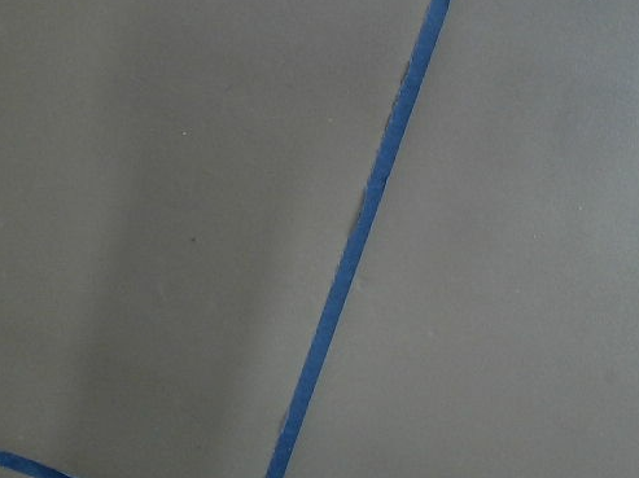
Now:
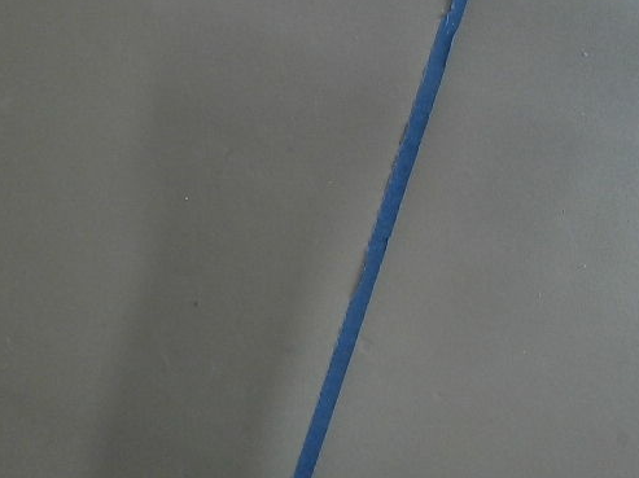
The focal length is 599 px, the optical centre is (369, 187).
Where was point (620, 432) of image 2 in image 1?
[607, 370]
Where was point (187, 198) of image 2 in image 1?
[185, 134]
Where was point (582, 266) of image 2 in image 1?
[577, 208]
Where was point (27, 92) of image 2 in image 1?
[22, 21]
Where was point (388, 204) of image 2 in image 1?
[388, 143]
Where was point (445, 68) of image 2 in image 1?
[448, 6]
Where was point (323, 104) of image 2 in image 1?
[325, 40]
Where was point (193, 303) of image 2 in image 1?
[191, 239]
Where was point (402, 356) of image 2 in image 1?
[398, 294]
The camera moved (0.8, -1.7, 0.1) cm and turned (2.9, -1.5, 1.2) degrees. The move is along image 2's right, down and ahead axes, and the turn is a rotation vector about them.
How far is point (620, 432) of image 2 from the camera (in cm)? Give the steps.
Match in image 1: (607, 370)
Lens distortion: small
Corrected for the turn = (607, 370) rotated by (-2.9, 1.5, -1.2) degrees = (634, 401)
Disparity in y = 401 - 432 = -31 px
Pixels from centre = 401 - 187 = 214 px
Depth = (focal length · move down - pixels from centre · move ahead) / disparity = (599 · (-1.7) - 214 · 0.1) / (-31) = (-1018.3 - 21.4) / (-31) = -1039.7 / (-31) = 33.5 cm
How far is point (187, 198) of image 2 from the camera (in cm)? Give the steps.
Match in image 1: (185, 134)
Lens distortion: small
Corrected for the turn = (185, 134) rotated by (-2.9, 1.5, -1.2) degrees = (202, 168)
Disparity in y = 168 - 198 = -30 px
Pixels from centre = 168 - 187 = -19 px
Depth = (focal length · move down - pixels from centre · move ahead) / disparity = (599 · (-1.7) - (-19) · 0.1) / (-30) = (-1018.3 - (-1.9)) / (-30) = -1016.4 / (-30) = 33.9 cm
